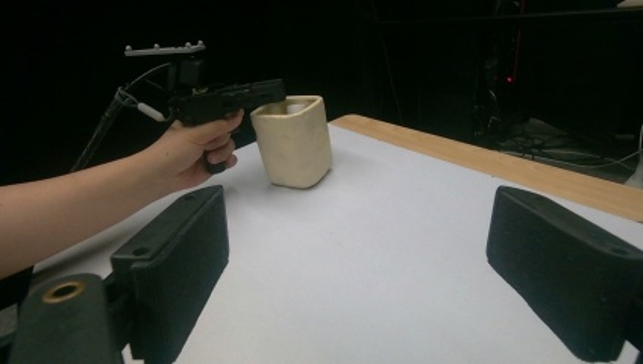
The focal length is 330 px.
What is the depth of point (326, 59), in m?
1.22
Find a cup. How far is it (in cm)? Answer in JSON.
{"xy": [293, 141], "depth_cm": 41.6}
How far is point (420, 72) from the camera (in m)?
1.65
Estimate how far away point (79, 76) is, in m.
0.71
